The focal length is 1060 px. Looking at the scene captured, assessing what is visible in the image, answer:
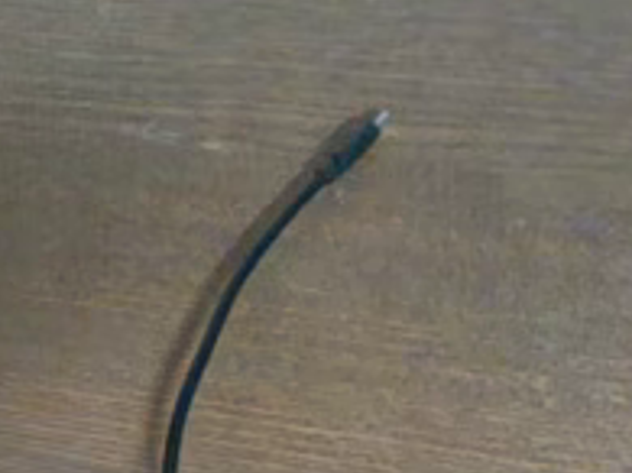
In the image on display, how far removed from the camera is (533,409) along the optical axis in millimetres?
338

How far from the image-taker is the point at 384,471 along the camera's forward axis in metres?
0.33

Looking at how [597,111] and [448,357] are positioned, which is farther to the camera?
[597,111]

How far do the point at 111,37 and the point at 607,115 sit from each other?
175mm

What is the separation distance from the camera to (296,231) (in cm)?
36.4

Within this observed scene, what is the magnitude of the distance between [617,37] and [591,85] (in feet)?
0.07

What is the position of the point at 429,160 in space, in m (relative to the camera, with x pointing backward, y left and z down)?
(-0.378, -0.036, -0.025)

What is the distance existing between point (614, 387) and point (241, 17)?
0.602 ft

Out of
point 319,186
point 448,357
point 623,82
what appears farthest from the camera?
point 623,82

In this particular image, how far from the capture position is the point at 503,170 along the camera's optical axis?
37.7 centimetres

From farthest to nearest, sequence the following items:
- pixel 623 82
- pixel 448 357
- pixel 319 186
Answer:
1. pixel 623 82
2. pixel 319 186
3. pixel 448 357

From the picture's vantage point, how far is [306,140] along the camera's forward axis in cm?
38.0

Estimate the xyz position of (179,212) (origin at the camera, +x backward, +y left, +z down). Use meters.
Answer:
(-0.366, 0.047, -0.008)

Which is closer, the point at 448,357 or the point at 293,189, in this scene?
the point at 448,357

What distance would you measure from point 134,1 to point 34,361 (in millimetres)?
148

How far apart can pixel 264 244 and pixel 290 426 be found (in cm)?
6.3

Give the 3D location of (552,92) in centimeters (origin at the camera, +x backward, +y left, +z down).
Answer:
(-39.2, -7.7, -4.8)

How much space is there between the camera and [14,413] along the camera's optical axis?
0.33 metres

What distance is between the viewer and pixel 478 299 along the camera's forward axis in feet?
1.16

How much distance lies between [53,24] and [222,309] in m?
0.14

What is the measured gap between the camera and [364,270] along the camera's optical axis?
1.175 ft

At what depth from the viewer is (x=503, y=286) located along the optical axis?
1.172ft
